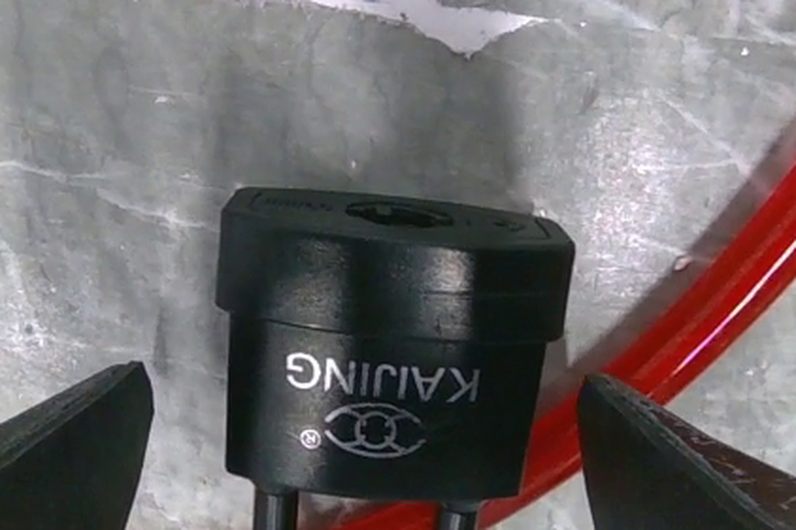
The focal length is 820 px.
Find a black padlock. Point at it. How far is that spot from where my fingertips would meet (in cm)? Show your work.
Where the fingertips would meet: at (362, 389), depth ≈ 14.9 cm
Black padlock: at (395, 297), depth ≈ 12.3 cm
Forward = object depth − fingertip depth = 12.3 − 14.9 = -2.6 cm
Right of the fingertips ≈ 0.6 cm
Down from the fingertips ≈ -1.7 cm
Straight-line distance = √(forward² + right² + down²) = √((-2.6)² + 0.6² + (-1.7)²) = 3.2 cm
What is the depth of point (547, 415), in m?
0.162
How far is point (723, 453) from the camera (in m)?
0.104
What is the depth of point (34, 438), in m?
0.103
